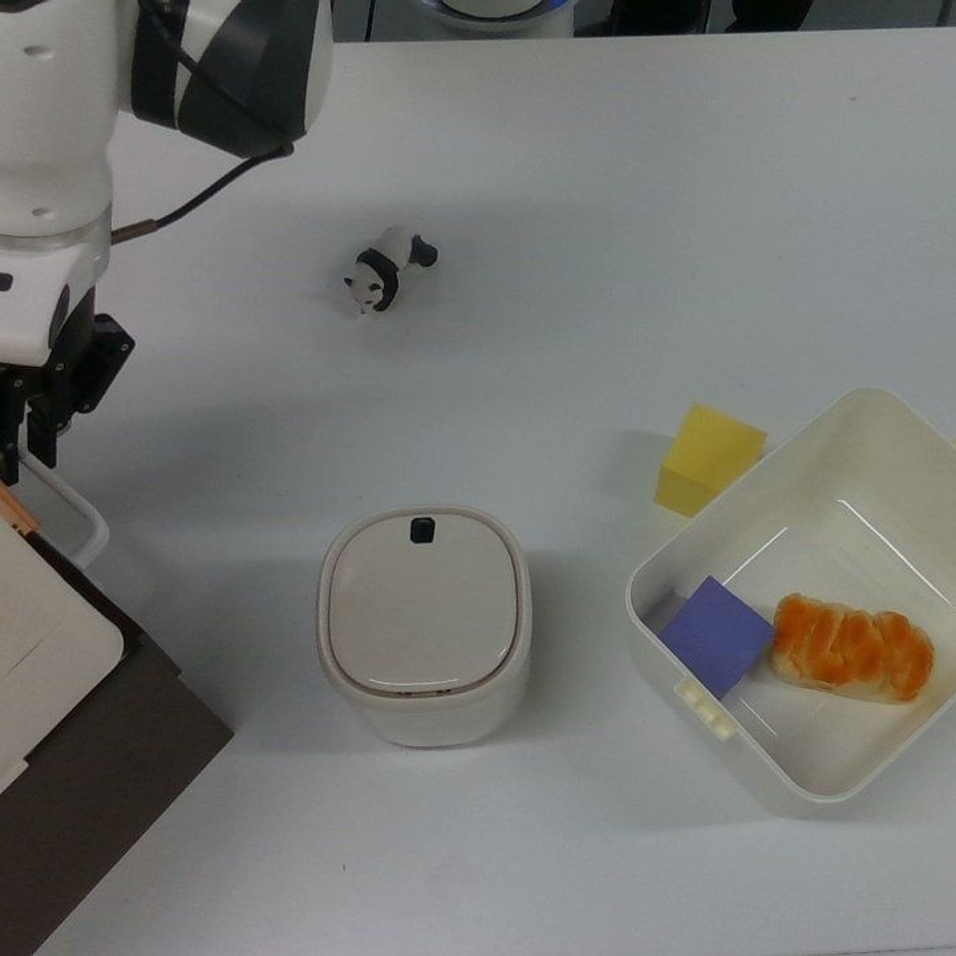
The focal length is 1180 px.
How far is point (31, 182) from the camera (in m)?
0.544
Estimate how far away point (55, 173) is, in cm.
54.5
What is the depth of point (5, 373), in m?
0.663
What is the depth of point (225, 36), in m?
0.578
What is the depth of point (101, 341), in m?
0.716
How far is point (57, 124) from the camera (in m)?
0.523
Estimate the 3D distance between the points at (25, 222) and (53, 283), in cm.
3.1
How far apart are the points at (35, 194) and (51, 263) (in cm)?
3.7
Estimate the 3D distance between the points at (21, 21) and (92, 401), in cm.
29.9
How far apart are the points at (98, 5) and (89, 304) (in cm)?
18.4
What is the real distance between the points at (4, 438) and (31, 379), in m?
0.047
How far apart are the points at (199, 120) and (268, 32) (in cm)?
5.9
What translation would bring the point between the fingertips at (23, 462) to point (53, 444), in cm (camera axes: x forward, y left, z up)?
-1.0, -2.4, 1.2
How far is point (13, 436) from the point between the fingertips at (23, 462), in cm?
5.1
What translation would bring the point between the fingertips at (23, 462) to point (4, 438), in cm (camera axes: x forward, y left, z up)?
-5.0, -1.3, 1.4
